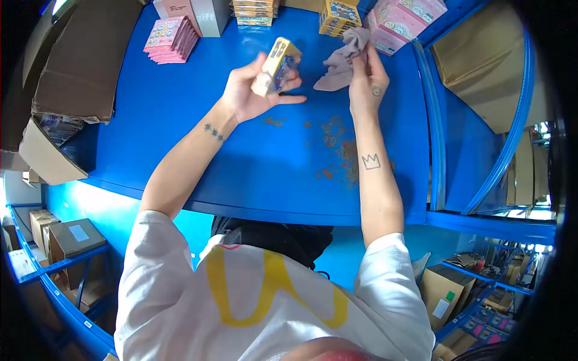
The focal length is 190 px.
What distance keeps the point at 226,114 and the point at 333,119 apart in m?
0.20

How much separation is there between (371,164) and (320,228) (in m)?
0.33

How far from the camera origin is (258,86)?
21.9 cm

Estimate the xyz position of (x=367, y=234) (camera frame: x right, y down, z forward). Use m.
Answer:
(0.162, 0.119, 0.299)

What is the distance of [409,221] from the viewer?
355 millimetres

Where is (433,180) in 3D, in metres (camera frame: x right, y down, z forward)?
(0.398, 0.029, 0.353)

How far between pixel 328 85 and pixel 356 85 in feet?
0.22

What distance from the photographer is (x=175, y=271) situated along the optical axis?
0.20 metres

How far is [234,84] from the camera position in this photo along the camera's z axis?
238 mm

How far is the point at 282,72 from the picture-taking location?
0.768ft

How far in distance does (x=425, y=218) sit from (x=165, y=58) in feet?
2.33

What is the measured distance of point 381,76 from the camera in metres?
0.23

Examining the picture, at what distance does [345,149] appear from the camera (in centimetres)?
33.7

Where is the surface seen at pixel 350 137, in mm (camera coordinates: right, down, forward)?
(138, -63, 337)

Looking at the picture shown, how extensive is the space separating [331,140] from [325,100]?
80 mm

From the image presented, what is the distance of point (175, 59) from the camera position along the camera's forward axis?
285 mm

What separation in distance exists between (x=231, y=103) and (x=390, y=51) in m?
0.42

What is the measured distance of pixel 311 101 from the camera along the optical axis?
0.33 m
